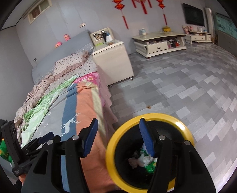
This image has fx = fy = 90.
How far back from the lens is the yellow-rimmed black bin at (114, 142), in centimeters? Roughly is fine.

27 cm

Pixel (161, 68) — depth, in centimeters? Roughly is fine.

139 cm

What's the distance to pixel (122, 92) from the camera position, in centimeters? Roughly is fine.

127 cm

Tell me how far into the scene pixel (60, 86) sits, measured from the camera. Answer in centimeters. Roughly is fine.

109 cm

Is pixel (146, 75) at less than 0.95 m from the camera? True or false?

False

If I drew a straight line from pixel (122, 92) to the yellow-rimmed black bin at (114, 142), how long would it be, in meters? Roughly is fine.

1.02 m

